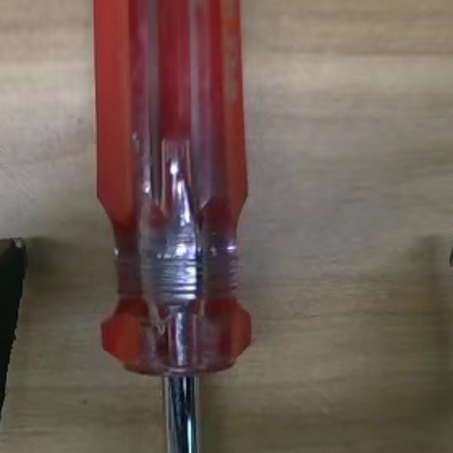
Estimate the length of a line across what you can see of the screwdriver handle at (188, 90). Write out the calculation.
True size: about 2.1 cm
Opposite edges: (95, 92), (239, 89)
Size in the image = sqrt((239 - 95)^2 + (92 - 89)^2) = 144 px
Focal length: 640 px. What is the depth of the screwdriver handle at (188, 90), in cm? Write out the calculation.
Depth = focal length * true size / size in the image = 640 * 2.1 / 144 = 9.3 cm
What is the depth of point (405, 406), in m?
0.11
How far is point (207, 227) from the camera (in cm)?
9.2
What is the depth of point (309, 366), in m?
0.11
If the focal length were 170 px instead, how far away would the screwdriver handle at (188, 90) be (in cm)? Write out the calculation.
Depth = focal length * true size / size in the image = 170 * 2.1 / 144 = 2.5 cm
